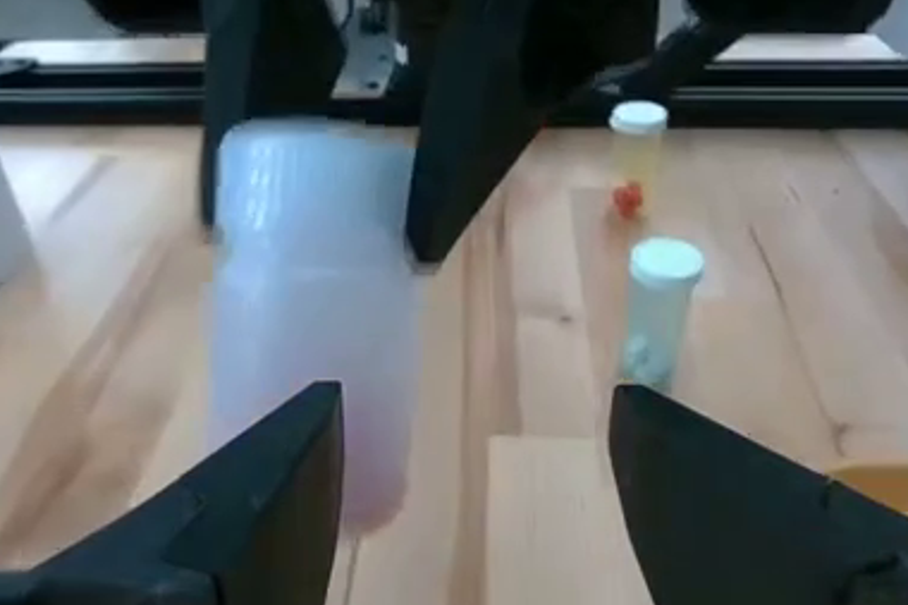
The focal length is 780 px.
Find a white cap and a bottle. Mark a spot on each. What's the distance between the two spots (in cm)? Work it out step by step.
White cap: at (667, 264), depth ≈ 28.8 cm
Bottle: at (316, 283), depth ≈ 11.3 cm
Gap across the image ≈ 10.9 cm
Depth gap = 28.8 − 11.3 = 17.5 cm
Total distance = √(gap across the image² + depth gap²) = √(10.9² + 17.5²) = 20.6 cm
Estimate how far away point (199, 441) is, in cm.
30.6
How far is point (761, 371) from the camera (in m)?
0.324
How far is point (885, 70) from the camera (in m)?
0.523
